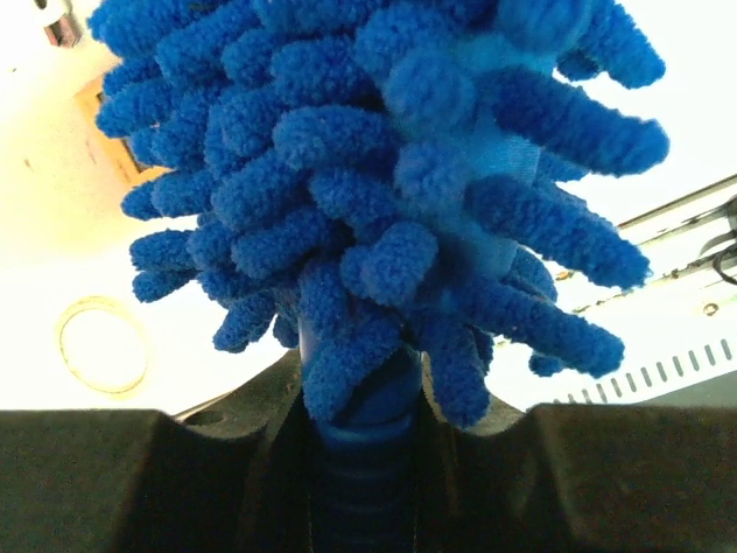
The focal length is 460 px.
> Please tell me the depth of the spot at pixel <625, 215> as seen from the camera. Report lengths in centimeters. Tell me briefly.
The range from the camera to the spot at pixel <625, 215> is 30.9 cm.
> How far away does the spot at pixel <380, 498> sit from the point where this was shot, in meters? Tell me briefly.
The spot at pixel <380, 498> lies at roughly 0.093 m from the camera.
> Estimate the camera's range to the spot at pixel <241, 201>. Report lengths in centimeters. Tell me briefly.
Relative to the camera, the spot at pixel <241, 201> sits at a depth of 6.5 cm.
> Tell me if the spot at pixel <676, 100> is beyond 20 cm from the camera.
Yes.
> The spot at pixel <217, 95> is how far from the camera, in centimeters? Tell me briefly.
The spot at pixel <217, 95> has a depth from the camera of 7.1 cm.
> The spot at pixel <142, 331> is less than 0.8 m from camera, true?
Yes.
